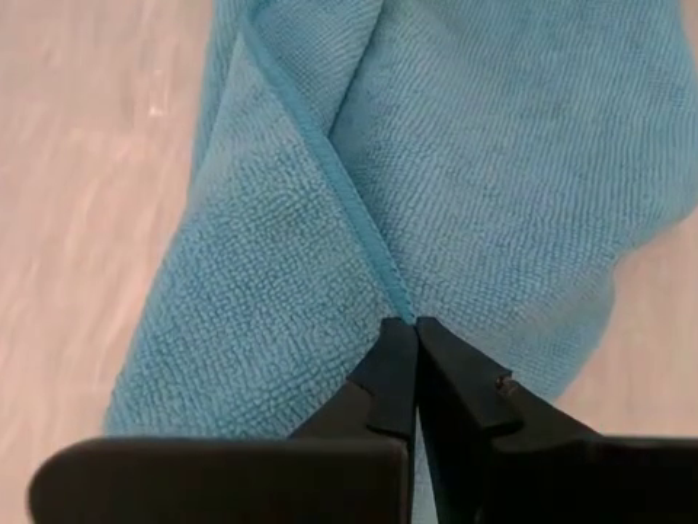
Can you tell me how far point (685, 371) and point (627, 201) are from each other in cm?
6.8

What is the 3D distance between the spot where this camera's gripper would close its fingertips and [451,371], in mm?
32

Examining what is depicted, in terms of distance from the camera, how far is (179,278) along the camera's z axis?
12.1cm

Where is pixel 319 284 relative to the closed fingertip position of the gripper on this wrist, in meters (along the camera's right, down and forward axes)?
(-0.023, -0.014, 0.012)

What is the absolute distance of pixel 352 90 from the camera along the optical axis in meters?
0.16

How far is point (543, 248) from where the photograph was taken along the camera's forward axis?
0.14m

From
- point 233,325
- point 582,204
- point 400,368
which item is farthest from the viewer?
point 582,204

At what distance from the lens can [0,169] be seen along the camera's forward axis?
170 mm

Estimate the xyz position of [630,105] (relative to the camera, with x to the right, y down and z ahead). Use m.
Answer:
(0.098, -0.055, 0.159)

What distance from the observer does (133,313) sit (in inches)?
6.30

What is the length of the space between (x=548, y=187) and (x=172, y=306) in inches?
4.62

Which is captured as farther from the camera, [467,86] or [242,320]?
[467,86]

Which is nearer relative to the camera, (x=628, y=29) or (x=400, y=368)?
(x=400, y=368)

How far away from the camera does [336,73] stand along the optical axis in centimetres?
15.0

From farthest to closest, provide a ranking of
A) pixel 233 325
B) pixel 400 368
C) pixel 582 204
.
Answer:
pixel 582 204, pixel 233 325, pixel 400 368

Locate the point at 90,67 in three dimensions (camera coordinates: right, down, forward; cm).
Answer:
(-9.6, -7.3, 18.0)

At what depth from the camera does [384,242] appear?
0.442 ft

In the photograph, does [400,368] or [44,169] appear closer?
[400,368]

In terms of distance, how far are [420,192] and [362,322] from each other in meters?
0.05

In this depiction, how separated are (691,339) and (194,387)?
169mm

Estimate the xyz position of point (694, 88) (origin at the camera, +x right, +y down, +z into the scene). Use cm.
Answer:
(12.3, -6.2, 16.1)

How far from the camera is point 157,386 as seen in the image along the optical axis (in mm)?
113

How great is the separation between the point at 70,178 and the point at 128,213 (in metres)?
0.03

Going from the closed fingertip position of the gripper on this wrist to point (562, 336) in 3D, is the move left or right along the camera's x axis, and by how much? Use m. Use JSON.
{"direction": "right", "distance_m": 0.050}

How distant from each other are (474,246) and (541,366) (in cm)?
4.1

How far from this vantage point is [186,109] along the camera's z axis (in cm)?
17.7

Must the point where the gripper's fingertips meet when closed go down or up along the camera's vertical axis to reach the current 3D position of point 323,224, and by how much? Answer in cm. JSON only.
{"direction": "up", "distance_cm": 3.0}
